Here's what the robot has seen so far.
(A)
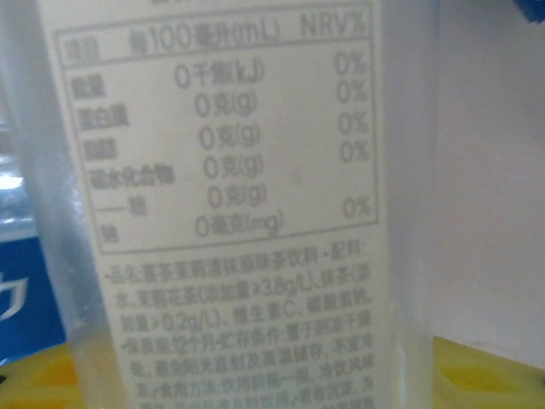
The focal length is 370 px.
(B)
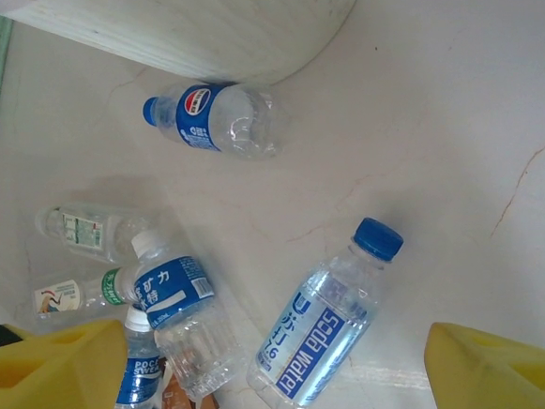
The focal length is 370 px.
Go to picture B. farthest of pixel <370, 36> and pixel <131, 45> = Pixel <370, 36>
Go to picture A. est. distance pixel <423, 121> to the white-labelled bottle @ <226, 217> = 8 centimetres
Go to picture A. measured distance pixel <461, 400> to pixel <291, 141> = 5 centimetres
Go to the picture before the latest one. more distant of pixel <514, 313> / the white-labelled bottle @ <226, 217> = Pixel <514, 313>
